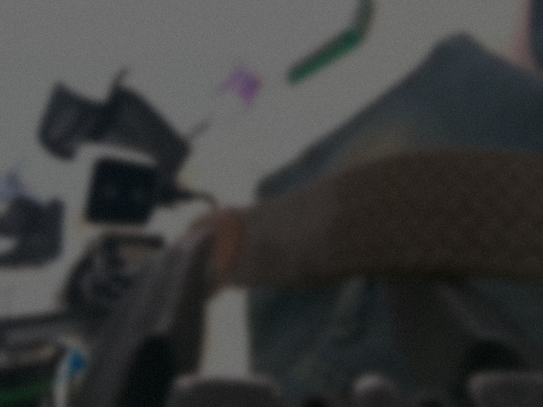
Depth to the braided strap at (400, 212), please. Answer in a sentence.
Seen from the camera, the braided strap at (400, 212) lies at a depth of 3 inches.
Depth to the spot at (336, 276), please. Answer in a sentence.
From where the picture was taken, the spot at (336, 276) is about 3 inches away.
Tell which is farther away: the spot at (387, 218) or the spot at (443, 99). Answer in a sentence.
Depth comparison of the spot at (387, 218) and the spot at (443, 99): the farther is the spot at (443, 99).
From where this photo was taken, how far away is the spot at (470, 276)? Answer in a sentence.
The distance between the lens and the spot at (470, 276) is 3 inches.
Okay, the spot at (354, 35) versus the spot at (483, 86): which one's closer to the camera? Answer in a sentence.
Looking at the spot at (354, 35) and the spot at (483, 86), the camera sits closer to the spot at (483, 86).
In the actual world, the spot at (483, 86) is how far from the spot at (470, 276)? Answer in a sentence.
The distance of the spot at (483, 86) from the spot at (470, 276) is about 9 inches.
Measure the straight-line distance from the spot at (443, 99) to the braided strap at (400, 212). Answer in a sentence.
Going straight from the spot at (443, 99) to the braided strap at (400, 212) covers 9 inches.
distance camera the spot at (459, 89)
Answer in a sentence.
In camera coordinates, the spot at (459, 89) has a depth of 10 inches.
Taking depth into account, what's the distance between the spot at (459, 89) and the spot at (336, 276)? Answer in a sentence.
The distance separating the spot at (459, 89) and the spot at (336, 276) is roughly 9 inches.
